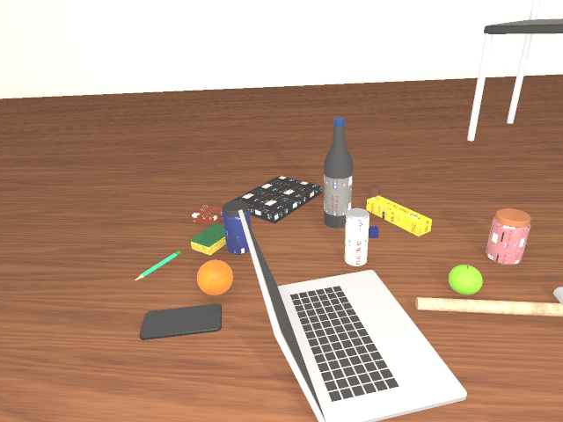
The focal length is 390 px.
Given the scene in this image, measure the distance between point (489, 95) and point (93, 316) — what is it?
2651 millimetres

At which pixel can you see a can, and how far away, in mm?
(356, 236), 885 mm

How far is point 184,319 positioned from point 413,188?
2.896ft

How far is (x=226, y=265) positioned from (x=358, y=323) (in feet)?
0.989

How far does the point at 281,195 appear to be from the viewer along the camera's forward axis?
4.089 ft

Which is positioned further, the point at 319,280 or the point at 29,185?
the point at 29,185

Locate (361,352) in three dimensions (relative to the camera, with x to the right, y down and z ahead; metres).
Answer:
(0.139, 0.246, 0.678)

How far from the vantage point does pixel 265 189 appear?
129.7 cm

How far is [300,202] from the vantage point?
121.8 centimetres

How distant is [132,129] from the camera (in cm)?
224.8

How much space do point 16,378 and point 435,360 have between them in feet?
2.400

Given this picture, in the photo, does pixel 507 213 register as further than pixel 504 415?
Yes

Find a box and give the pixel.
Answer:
[399,215]

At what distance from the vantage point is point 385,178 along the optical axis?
1395 millimetres

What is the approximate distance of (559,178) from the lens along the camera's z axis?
1321mm

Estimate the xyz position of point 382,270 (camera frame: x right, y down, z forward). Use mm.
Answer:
(235, 139, 909)

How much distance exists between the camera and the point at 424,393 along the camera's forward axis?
60.2 centimetres

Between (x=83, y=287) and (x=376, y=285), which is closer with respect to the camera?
(x=376, y=285)

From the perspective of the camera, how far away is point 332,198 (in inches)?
41.65

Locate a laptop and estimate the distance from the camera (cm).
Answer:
[353, 345], 69.2 cm
